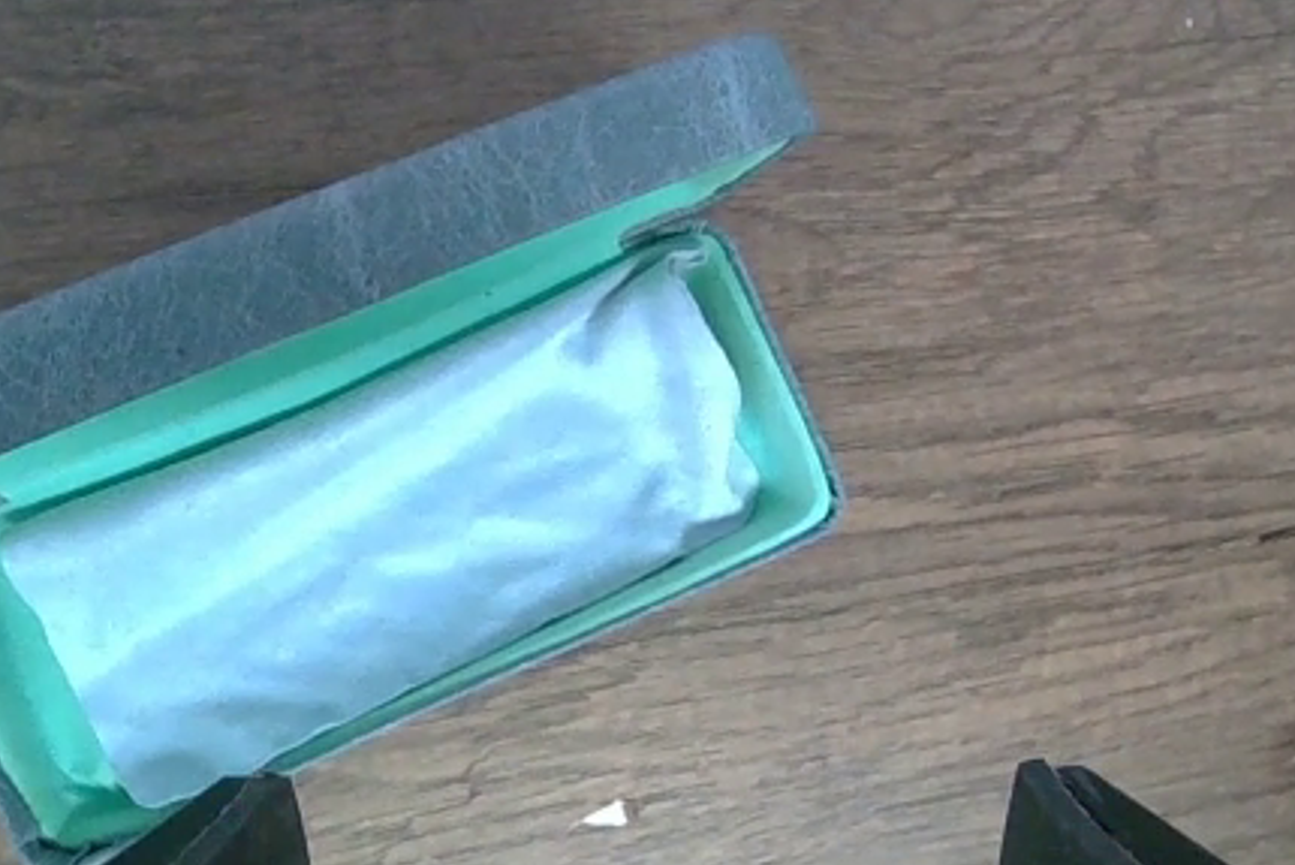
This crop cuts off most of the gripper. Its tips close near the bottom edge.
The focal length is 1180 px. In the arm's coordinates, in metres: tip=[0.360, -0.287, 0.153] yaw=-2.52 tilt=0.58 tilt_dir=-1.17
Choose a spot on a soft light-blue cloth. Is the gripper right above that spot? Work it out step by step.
Soft light-blue cloth: at (272, 583)
Where the gripper would land: (556, 681)
Offset right in the image ≈ -0.054 m
Offset up in the image ≈ 0.020 m
Image right, in the arm's axes = (cos(yaw), sin(yaw)) = (cos(-2.52), sin(-2.52)) = (-0.813, -0.582)
Image up, in the arm's axes = (-sin(yaw), cos(yaw)) = (0.582, -0.813)
Move = offset right * image right + offset up * image up = -0.054 * (-0.813, -0.582) + 0.020 * (0.582, -0.813) = (0.056, 0.015) m
Target = tip + move = (0.360, -0.287) + (0.056, 0.015) = (0.416, -0.272) m
Distance to move = sqrt(0.056^2 + 0.015^2) = 0.058 m
Lined up (within 0.02 m)? 0.058 >= 0.02, so no
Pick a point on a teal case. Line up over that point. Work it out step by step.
Teal case: at (227, 333)
Where the gripper would land: (556, 681)
Offset right in the image ≈ -0.047 m
Offset up in the image ≈ 0.052 m
Image right, in the arm's axes = (cos(yaw), sin(yaw)) = (cos(-2.52), sin(-2.52)) = (-0.813, -0.582)
Image up, in the arm's axes = (-sin(yaw), cos(yaw)) = (0.582, -0.813)
Move = offset right * image right + offset up * image up = -0.047 * (-0.813, -0.582) + 0.052 * (0.582, -0.813) = (0.068, -0.015) m
Target = tip + move = (0.360, -0.287) + (0.068, -0.015) = (0.428, -0.302) m
Distance to move = sqrt(0.068^2 + (-0.015)^2) = 0.070 m
Lined up before moving (within 0.02 m)? 0.070 >= 0.02, so no
